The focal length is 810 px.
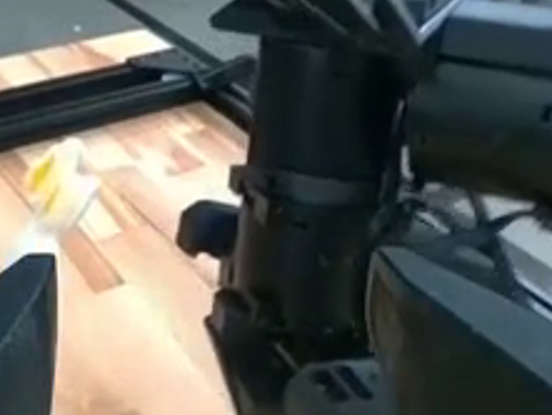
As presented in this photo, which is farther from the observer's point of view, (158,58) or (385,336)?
(158,58)

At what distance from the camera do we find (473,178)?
285 mm

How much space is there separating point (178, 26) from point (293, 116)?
2.992m

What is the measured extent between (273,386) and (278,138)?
96mm

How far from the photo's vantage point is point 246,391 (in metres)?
0.334

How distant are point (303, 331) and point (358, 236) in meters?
0.042

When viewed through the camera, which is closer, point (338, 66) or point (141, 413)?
point (338, 66)

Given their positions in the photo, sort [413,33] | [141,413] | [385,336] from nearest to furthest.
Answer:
1. [385,336]
2. [413,33]
3. [141,413]

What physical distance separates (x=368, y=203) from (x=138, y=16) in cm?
311.5

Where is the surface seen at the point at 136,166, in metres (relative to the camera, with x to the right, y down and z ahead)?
(-0.113, -0.033, 0.645)

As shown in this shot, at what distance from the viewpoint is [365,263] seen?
31.9cm

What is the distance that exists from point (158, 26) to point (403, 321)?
319.1 cm

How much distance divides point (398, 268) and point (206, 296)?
1.358 feet

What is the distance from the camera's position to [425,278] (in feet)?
0.343

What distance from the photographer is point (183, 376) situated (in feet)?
1.505

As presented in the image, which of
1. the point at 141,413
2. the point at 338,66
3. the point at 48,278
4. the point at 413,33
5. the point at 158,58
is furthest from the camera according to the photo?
the point at 158,58

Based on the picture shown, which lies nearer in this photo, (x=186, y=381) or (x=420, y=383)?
(x=420, y=383)

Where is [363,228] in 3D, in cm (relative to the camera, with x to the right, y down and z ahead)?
(3.1, 0.7, 31.3)

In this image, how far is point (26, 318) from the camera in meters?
0.084

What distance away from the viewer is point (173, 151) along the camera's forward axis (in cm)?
66.8

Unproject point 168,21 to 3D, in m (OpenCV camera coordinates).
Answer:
(-0.437, -0.754, 3.231)

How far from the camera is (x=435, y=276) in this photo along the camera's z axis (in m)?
0.104

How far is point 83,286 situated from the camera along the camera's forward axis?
1.696 ft
